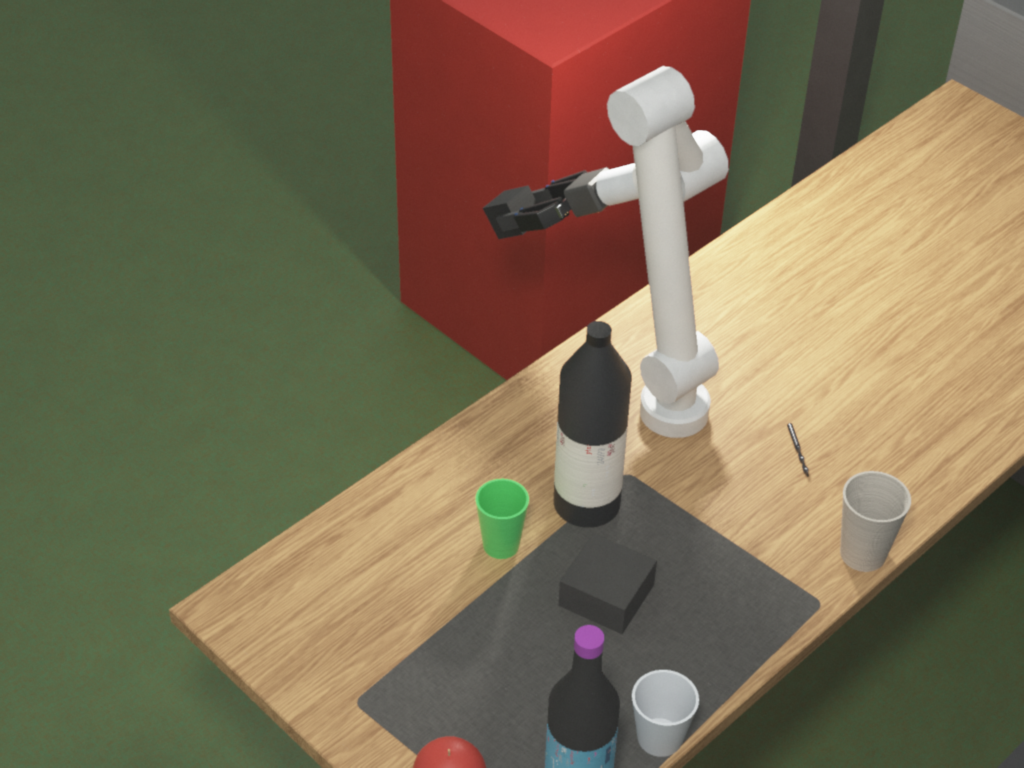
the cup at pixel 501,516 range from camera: 2.31 metres.
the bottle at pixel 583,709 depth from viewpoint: 1.89 metres.
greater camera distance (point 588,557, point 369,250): Point 369,250.
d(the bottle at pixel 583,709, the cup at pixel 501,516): 0.46 metres.
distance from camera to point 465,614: 2.24 metres.
